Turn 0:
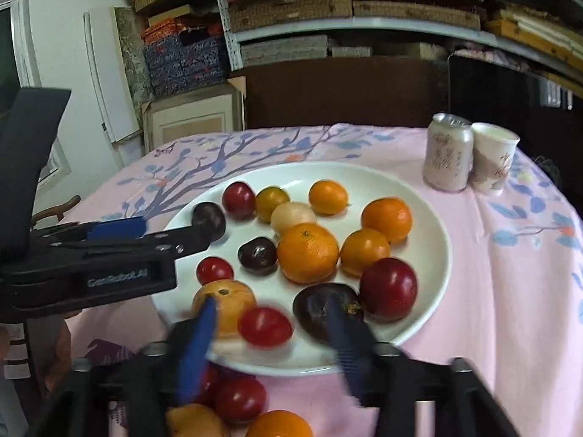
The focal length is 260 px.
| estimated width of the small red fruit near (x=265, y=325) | 3.1 cm. |
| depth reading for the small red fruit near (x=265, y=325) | 14.9 cm. |
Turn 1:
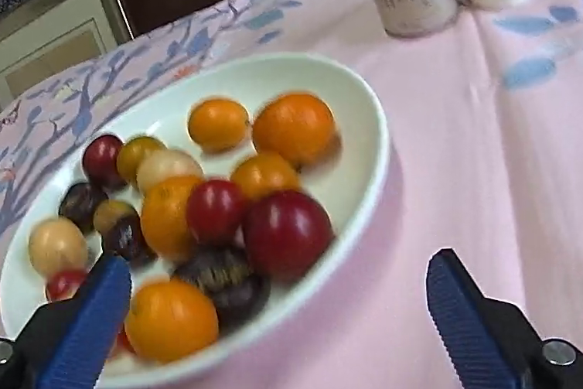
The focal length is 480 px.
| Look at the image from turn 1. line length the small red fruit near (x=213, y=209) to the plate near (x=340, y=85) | 11.8 cm. |
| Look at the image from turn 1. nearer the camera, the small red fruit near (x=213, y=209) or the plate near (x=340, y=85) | The small red fruit. |
